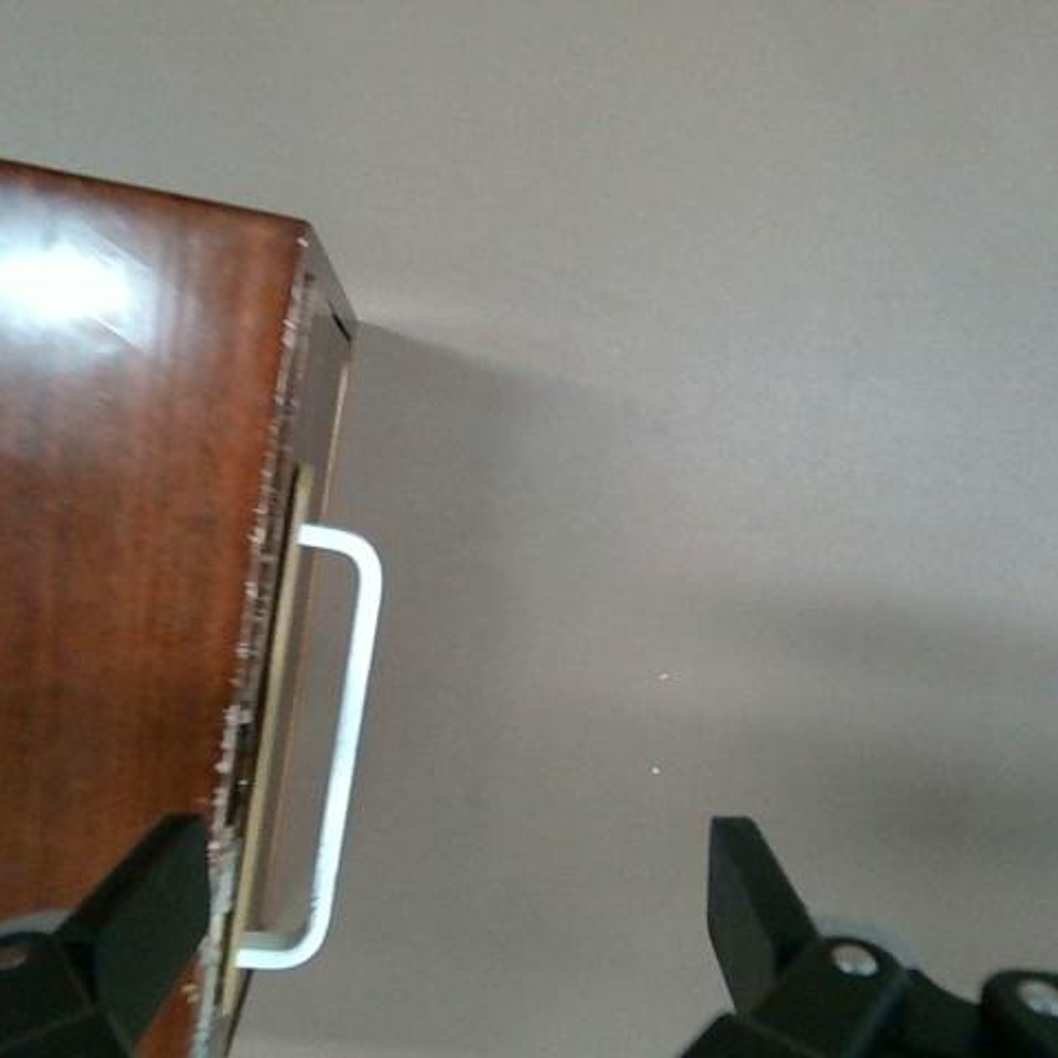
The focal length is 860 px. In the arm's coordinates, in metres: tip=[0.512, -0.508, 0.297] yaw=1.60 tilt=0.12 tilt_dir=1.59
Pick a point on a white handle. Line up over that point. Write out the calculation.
White handle: at (263, 948)
Going straight down, the gripper lands at: (428, 605)
Error right in the image ≈ -0.066 m
Error up in the image ≈ -0.098 m
Image right, in the arm's axes = (cos(yaw), sin(yaw)) = (cos(1.60), sin(1.60)) = (-0.029, 1.000)
Image up, in the arm's axes = (-sin(yaw), cos(yaw)) = (-1.000, -0.029)
Move = error right × image right + error up × image up = -0.066 × (-0.029, 1.000) + (-0.098) × (-1.000, -0.029) = (0.100, -0.063) m
Target = tip + move = (0.512, -0.508) + (0.100, -0.063) = (0.612, -0.571) m
Length of the move = √(0.100² + (-0.063)²) = 0.118 m
Lined up to begin with (within 0.02 m)? 0.118 ≥ 0.02, so no
